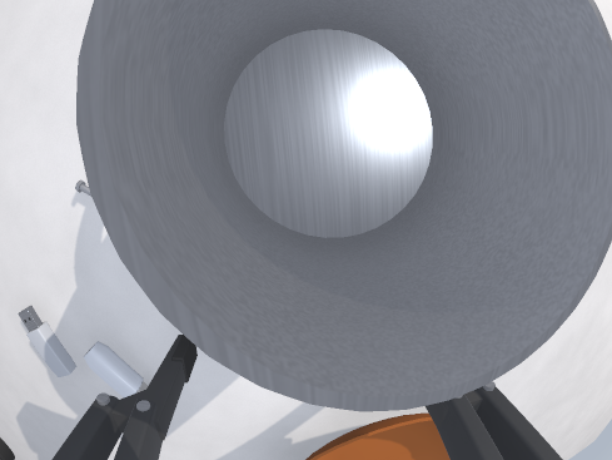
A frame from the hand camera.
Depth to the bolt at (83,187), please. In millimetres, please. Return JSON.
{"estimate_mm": 94}

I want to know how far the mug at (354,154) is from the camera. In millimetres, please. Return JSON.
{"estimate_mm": 104}

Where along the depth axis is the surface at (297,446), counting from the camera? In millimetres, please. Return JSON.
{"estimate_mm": 148}

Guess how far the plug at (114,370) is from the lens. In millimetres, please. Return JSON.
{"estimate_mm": 109}

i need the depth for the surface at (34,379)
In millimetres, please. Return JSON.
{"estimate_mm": 119}

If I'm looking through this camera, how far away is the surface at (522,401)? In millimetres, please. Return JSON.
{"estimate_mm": 169}

